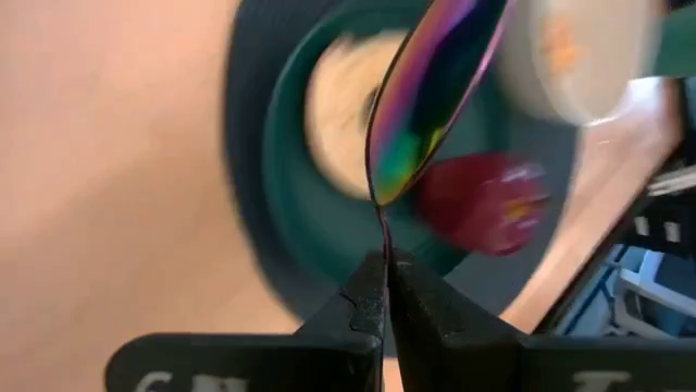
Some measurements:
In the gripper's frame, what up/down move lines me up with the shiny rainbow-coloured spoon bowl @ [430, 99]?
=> Up: 0.048 metres
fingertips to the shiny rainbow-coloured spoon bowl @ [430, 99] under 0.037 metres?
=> No
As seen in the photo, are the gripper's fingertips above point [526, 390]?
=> Yes
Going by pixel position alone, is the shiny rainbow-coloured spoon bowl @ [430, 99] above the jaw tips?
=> Yes
